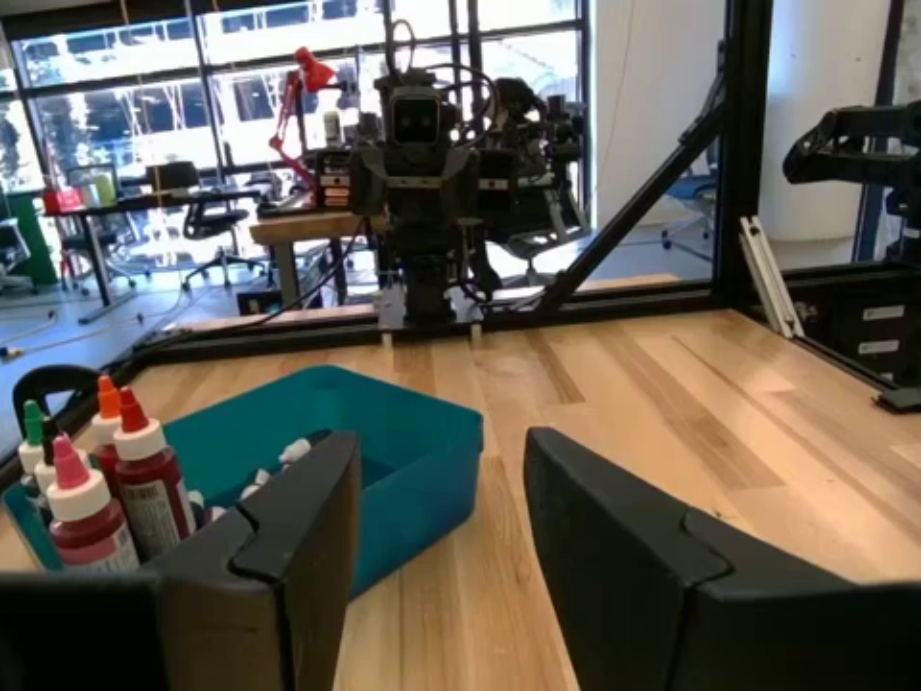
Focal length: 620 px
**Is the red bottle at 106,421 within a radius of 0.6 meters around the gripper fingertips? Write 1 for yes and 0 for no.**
1

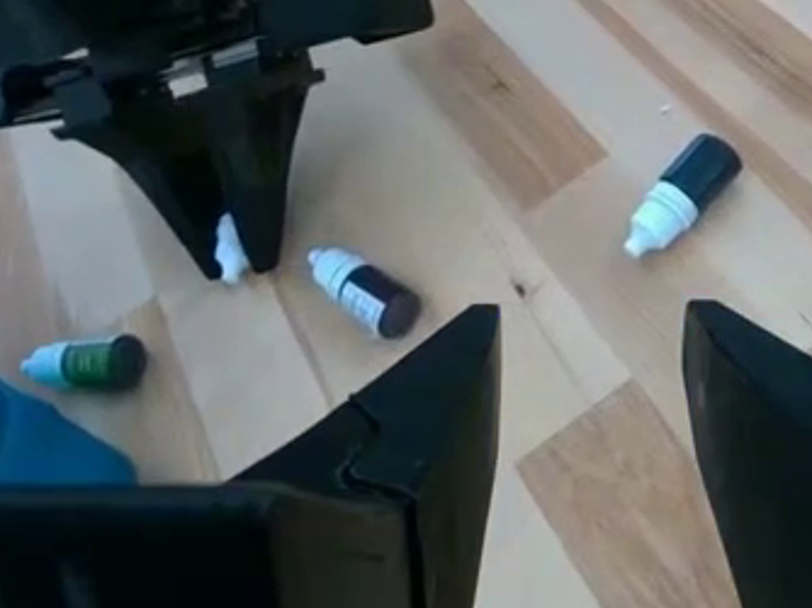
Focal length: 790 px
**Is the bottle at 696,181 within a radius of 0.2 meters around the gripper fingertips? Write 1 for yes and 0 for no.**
1

